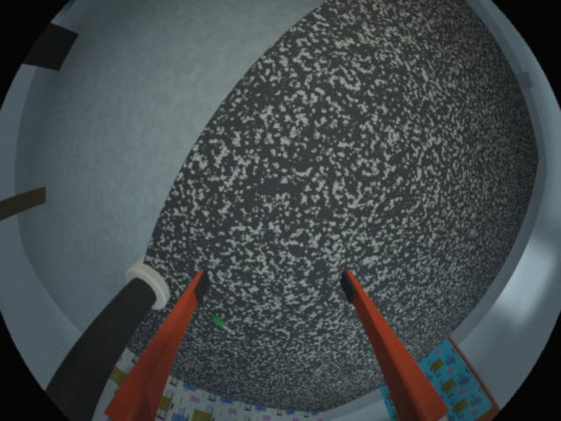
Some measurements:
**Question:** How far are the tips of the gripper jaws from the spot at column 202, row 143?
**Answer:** 172 millimeters

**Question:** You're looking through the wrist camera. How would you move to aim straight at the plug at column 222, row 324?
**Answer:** 92 millimeters to the left / 182 millimeters down

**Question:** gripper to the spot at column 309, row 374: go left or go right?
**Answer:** right

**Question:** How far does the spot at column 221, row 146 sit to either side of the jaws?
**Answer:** 62 millimeters to the left

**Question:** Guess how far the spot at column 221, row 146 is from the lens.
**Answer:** 198 millimeters

